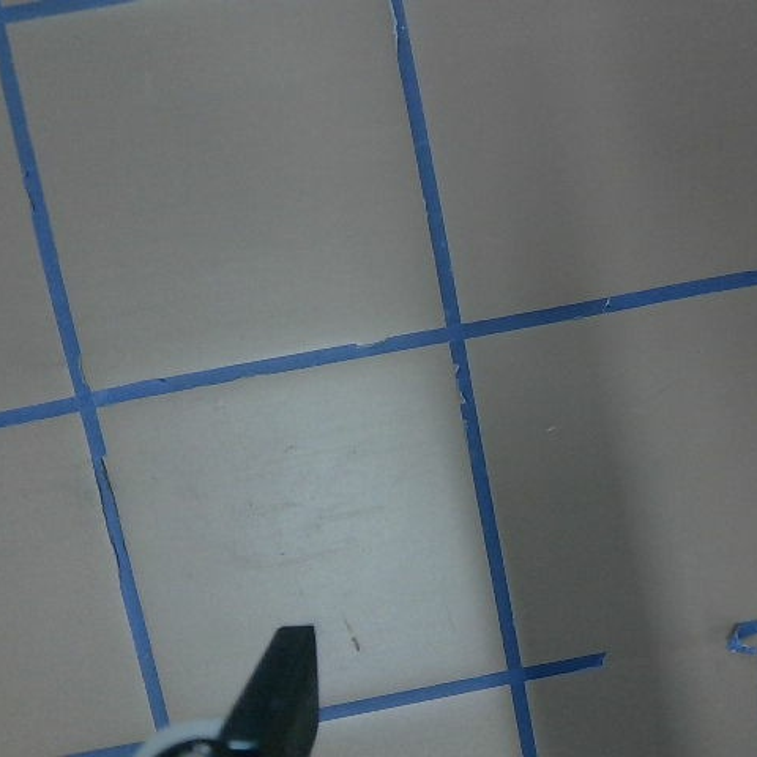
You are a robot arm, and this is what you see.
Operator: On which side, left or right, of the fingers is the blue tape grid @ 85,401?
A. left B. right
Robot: A
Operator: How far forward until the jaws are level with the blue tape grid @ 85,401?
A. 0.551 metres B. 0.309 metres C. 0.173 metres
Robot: B
